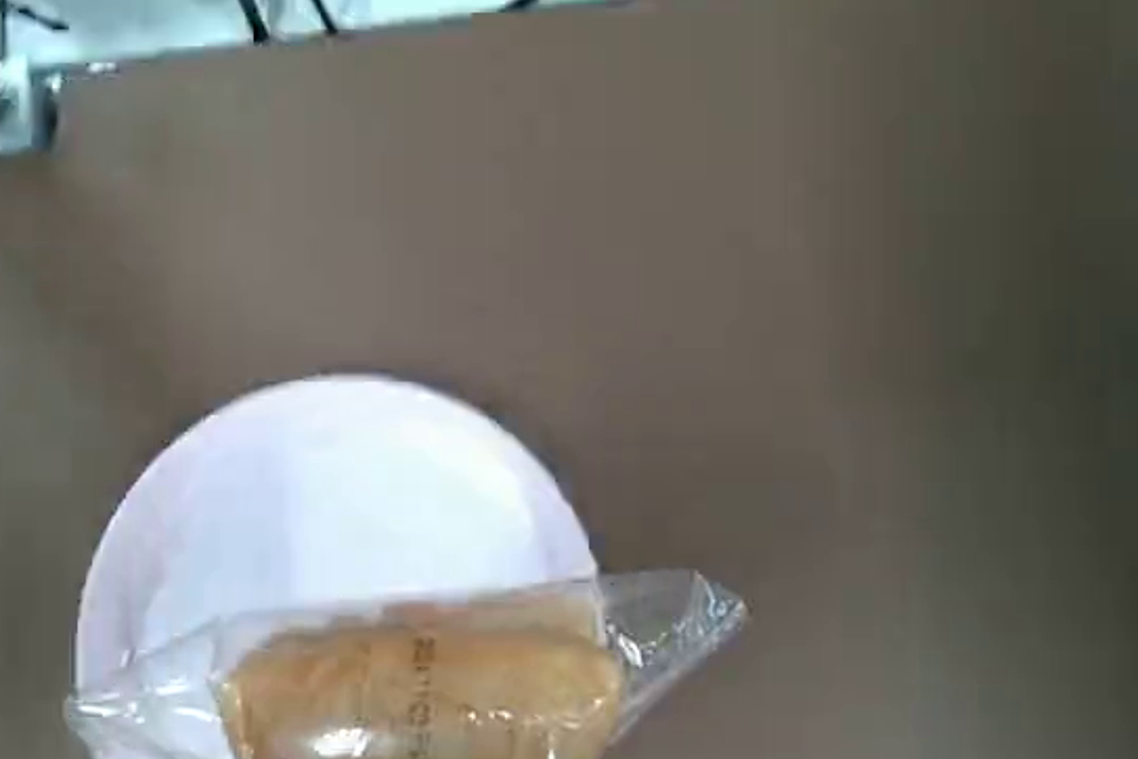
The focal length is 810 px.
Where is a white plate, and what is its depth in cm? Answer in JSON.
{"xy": [336, 506], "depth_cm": 29.5}
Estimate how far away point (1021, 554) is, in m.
0.286
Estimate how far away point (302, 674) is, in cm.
11.5
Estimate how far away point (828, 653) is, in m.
0.284
